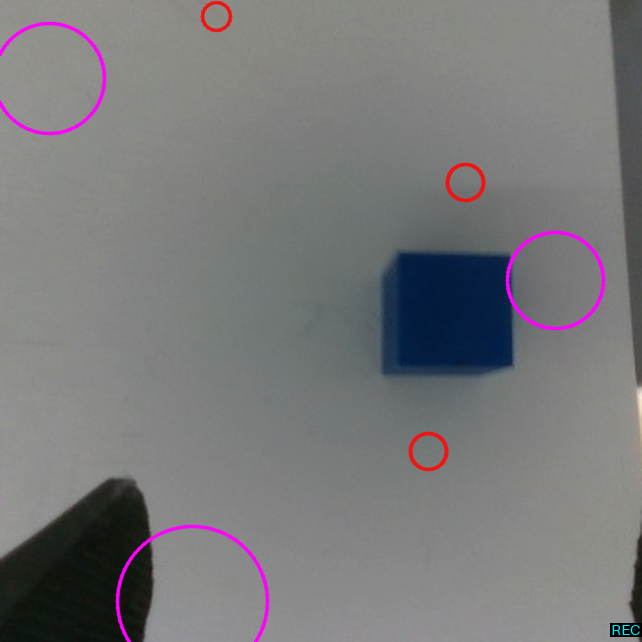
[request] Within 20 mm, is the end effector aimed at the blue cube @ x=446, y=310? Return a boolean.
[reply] false
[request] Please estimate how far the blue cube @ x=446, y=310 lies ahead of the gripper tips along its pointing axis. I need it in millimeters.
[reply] 214 mm
